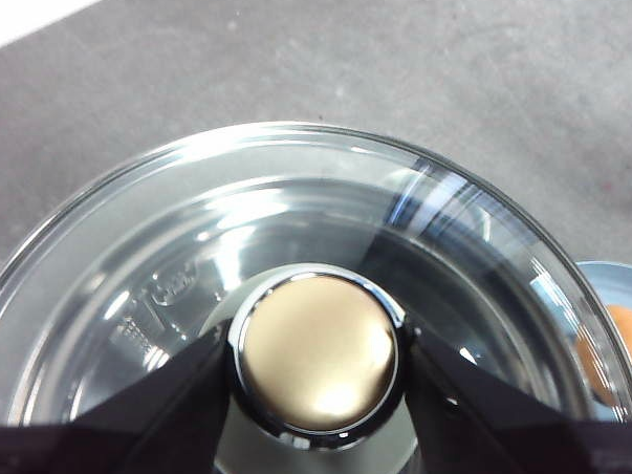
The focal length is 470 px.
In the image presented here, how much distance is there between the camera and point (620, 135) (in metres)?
0.471

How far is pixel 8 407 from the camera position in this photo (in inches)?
6.05

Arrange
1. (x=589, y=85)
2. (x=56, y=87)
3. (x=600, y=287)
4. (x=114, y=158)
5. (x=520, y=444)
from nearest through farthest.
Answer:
1. (x=520, y=444)
2. (x=600, y=287)
3. (x=114, y=158)
4. (x=56, y=87)
5. (x=589, y=85)

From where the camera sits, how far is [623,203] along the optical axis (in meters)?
0.431

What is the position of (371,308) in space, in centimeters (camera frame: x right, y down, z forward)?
(1.3, 1.7, 11.4)

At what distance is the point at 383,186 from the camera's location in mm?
184

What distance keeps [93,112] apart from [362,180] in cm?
35.5

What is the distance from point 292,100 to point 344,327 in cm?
39.0

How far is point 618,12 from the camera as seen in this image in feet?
1.874

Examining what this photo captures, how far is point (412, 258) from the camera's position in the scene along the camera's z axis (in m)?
0.182

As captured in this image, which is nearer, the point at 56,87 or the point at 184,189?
the point at 184,189

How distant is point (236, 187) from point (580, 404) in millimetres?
141

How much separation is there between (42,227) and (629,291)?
40.5 centimetres

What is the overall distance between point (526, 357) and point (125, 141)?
38.2cm

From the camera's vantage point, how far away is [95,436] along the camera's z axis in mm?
61

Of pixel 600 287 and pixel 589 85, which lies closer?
pixel 600 287

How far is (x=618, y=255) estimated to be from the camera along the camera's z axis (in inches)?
15.89

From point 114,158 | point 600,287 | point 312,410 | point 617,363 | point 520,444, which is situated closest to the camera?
point 520,444

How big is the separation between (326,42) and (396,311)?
0.455m

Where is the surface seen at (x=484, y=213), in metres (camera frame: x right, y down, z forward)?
(0.063, -0.009, 0.177)

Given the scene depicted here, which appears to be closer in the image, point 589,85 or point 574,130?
point 574,130

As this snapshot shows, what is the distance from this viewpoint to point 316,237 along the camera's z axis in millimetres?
188

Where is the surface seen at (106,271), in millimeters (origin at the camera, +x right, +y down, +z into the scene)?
(-75, 12, 172)
